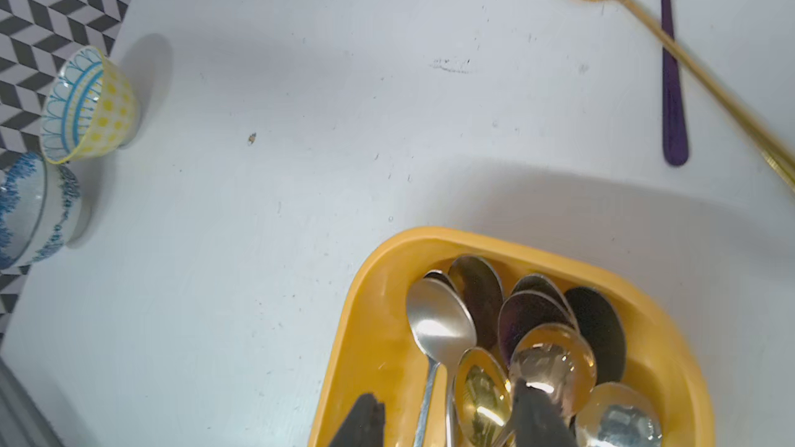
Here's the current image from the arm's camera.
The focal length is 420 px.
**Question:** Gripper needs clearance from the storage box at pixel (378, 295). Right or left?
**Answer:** right

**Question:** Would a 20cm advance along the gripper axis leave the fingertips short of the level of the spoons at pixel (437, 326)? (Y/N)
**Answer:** N

